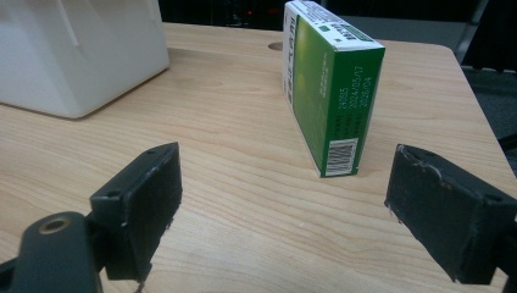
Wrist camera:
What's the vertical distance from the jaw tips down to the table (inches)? 2.5 inches
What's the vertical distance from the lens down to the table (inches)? 5.4 inches
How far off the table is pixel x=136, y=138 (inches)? 0.0 inches
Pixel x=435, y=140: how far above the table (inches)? 0.0 inches
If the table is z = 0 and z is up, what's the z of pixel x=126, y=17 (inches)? 3.1 inches
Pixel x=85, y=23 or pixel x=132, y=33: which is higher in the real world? Pixel x=85, y=23
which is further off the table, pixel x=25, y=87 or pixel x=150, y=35 Pixel x=150, y=35
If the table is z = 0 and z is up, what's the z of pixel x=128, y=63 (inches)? 1.3 inches
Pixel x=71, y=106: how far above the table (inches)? 0.7 inches
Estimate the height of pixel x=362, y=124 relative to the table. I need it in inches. 1.7 inches
